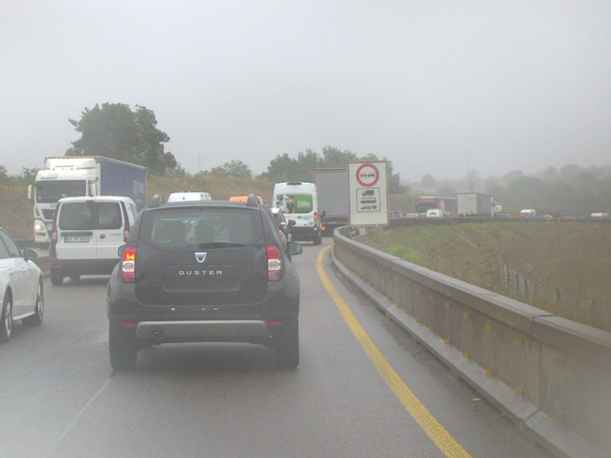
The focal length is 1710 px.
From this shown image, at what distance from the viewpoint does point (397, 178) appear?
174ft

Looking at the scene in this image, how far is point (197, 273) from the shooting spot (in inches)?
604

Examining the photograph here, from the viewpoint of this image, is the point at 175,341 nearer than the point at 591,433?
No

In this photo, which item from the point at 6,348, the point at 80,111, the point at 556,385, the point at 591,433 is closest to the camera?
the point at 591,433

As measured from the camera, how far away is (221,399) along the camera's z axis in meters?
15.3

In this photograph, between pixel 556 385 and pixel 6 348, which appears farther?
pixel 6 348

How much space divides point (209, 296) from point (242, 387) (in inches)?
34.3

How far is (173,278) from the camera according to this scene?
50.5 feet

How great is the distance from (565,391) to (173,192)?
5.67 meters

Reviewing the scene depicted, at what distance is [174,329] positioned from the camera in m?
15.4

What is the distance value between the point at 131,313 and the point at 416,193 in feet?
124

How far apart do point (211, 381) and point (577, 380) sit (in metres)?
5.70

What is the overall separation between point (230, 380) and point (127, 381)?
0.92 meters

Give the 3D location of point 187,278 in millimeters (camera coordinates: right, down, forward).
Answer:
(-1061, 448, 15381)

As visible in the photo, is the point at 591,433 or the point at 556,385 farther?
the point at 556,385

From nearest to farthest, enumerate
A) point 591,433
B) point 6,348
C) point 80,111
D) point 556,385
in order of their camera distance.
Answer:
point 591,433, point 556,385, point 80,111, point 6,348

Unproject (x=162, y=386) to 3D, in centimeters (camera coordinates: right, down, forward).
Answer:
(-127, 140, 1523)

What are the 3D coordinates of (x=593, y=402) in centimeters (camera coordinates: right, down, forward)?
(160, 96, 957)

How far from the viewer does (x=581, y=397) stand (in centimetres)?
870

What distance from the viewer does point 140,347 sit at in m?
15.4

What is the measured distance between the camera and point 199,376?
50.4 feet

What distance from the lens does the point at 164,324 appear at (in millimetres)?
15415

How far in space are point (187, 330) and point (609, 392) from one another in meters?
6.65
